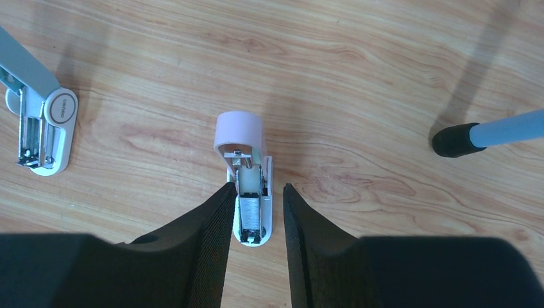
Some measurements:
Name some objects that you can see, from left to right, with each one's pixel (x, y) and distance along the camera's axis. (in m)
white stapler: [47, 111]; 0.169 m
white stapler: [240, 140]; 0.124 m

